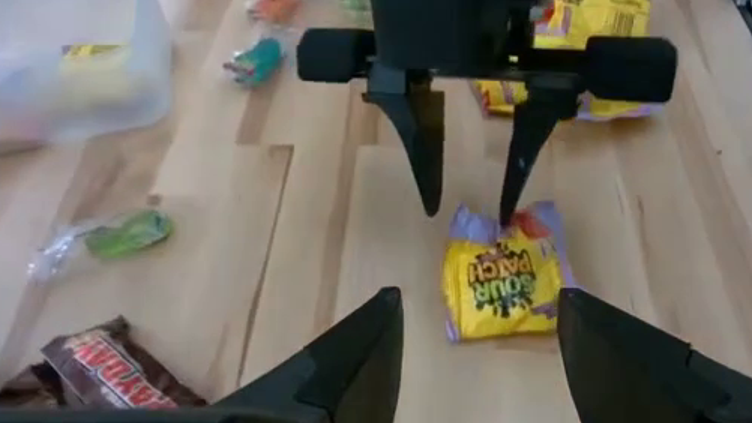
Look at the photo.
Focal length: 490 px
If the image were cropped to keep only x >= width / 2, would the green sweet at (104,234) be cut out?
Yes.
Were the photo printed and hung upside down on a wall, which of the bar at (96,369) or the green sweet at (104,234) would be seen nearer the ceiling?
The bar.
